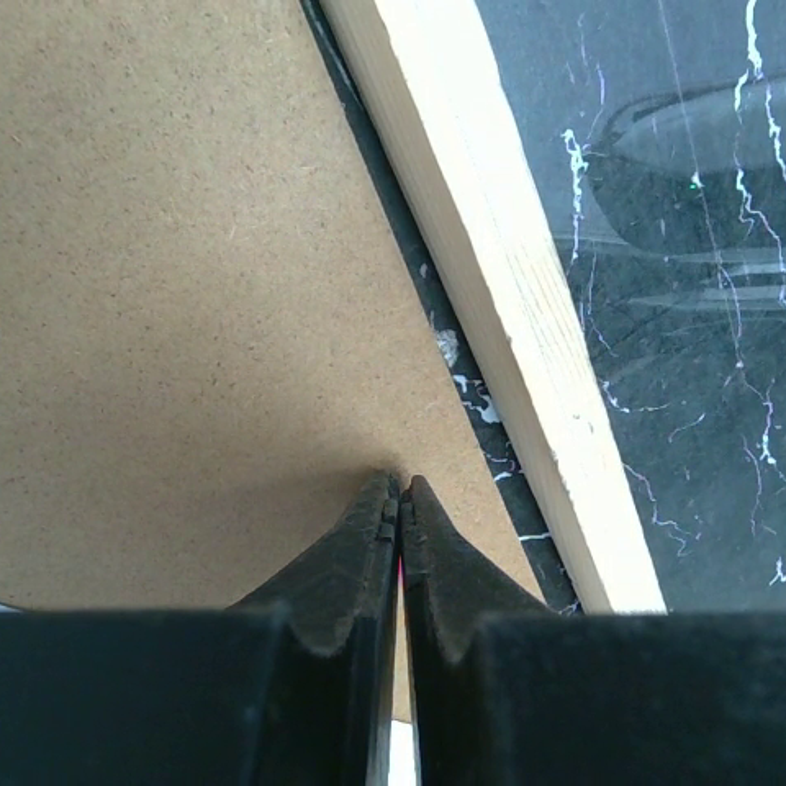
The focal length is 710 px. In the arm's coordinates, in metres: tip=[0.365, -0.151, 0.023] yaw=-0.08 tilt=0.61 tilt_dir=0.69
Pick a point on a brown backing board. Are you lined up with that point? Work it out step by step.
Brown backing board: pixel (85, 369)
Where the gripper would land if lowered vertically: (396, 484)
Error right in the picture ≈ -0.054 m
Error up in the picture ≈ 0.039 m
Picture right, in the arm's axes = (cos(yaw), sin(yaw)) = (cos(-0.08), sin(-0.08)) = (0.997, -0.080)
Picture up, in the arm's axes = (-sin(yaw), cos(yaw)) = (0.080, 0.997)
Move = error right × picture right + error up × picture up = -0.054 × (0.997, -0.080) + 0.039 × (0.080, 0.997) = (-0.051, 0.043) m
Goal = tip + move = (0.365, -0.151) + (-0.051, 0.043) = (0.314, -0.108) m
Distance to move = √((-0.051)² + 0.043²) = 0.067 m
Lined up (within 0.02 m)? 0.067 ≥ 0.02, so no
